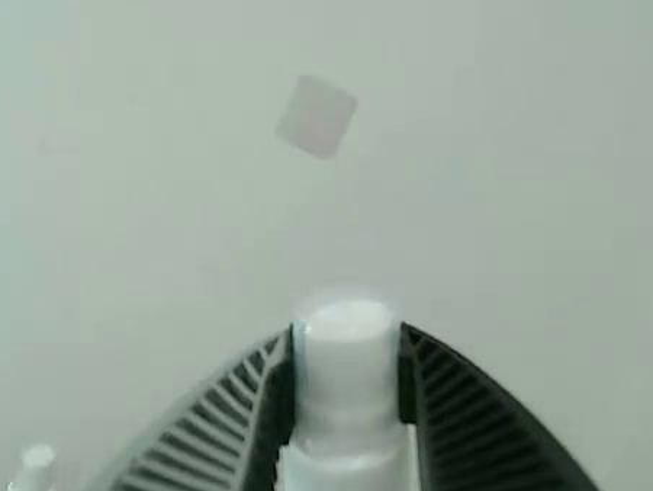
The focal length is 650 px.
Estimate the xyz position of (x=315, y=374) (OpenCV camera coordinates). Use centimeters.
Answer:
(-0.2, 2.4, 12.1)

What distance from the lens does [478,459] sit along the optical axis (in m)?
0.090

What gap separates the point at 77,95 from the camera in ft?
1.605

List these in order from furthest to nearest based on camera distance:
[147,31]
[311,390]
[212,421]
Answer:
[147,31] → [311,390] → [212,421]

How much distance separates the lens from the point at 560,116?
0.663 meters

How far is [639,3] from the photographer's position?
652 millimetres

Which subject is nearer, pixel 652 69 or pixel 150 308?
pixel 150 308

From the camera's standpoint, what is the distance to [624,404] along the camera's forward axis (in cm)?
82.5

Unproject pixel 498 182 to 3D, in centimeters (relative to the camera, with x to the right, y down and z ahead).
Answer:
(17.6, -6.5, 66.0)

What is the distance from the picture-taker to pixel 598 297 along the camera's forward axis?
0.763 meters

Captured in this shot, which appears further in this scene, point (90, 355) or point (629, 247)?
point (629, 247)

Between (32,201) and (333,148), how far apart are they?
23.9 cm

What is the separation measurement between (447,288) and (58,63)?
40.7 centimetres

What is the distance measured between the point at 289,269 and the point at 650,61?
45.2 cm

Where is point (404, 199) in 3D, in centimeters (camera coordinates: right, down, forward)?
(7.4, -4.4, 62.2)

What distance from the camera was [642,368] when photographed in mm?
810

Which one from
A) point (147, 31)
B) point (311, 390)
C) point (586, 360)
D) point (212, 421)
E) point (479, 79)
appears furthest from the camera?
point (586, 360)

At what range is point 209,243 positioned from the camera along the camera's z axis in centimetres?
55.6

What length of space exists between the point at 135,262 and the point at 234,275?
0.082 m

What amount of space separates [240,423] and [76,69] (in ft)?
1.465

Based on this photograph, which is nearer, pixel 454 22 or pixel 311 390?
pixel 311 390

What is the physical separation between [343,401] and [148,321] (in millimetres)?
456

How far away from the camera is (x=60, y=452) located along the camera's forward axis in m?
0.549
